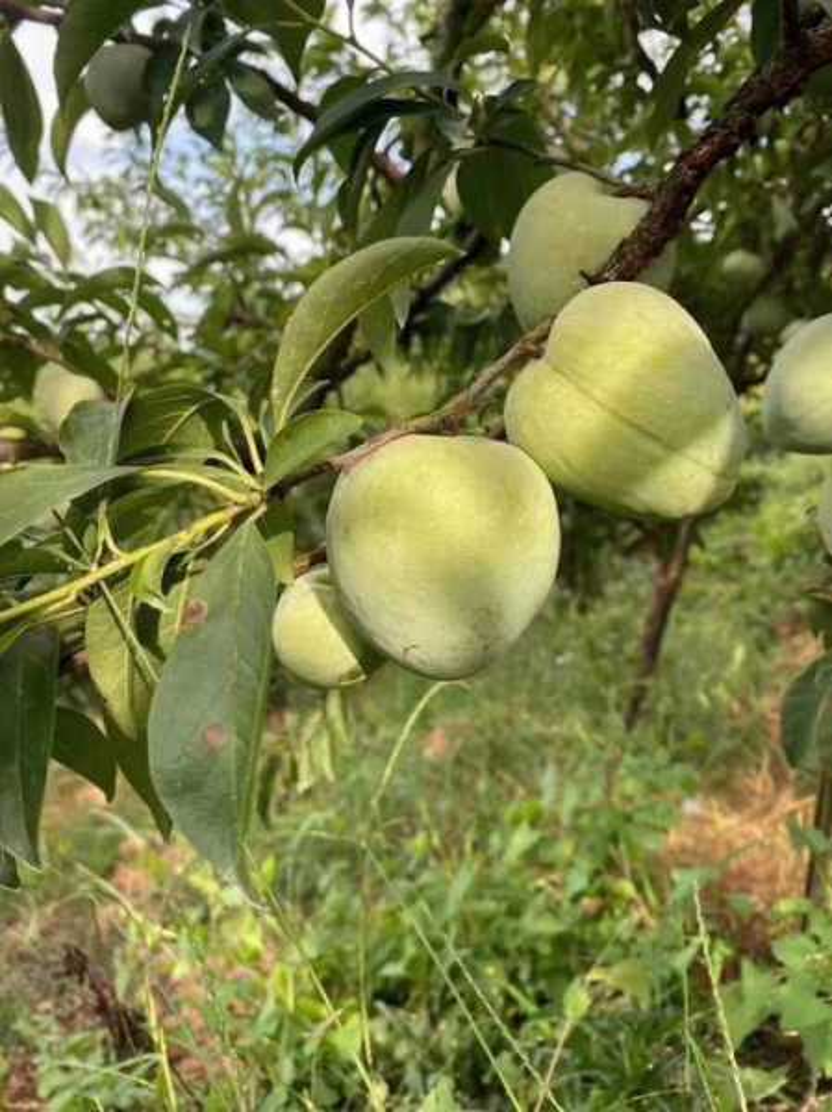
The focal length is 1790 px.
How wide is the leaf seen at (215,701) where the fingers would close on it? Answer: Around 2.8 cm, I'd say.
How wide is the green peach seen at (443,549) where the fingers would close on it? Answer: Around 6.4 cm, I'd say.
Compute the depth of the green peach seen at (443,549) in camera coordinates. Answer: It's about 49.2 cm away.
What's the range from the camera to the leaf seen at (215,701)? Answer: The camera is 46.7 cm from the leaf seen at (215,701).
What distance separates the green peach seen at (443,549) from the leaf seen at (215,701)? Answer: Somewhere around 7.6 cm.
